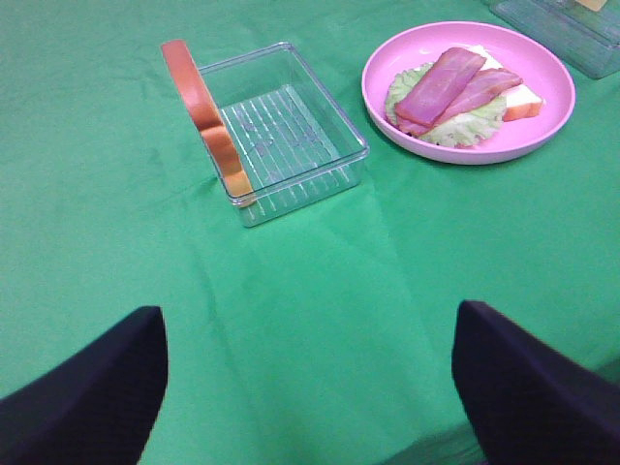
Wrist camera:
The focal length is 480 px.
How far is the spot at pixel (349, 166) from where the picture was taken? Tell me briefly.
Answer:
About 43.9 centimeters.
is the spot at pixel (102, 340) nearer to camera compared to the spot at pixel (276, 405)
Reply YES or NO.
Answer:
YES
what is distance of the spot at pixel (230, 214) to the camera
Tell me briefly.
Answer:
Estimated at 44.9 centimeters.
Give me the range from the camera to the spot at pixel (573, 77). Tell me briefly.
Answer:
Depth: 53.4 centimeters.
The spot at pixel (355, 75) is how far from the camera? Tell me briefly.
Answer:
56.3 centimeters, roughly.
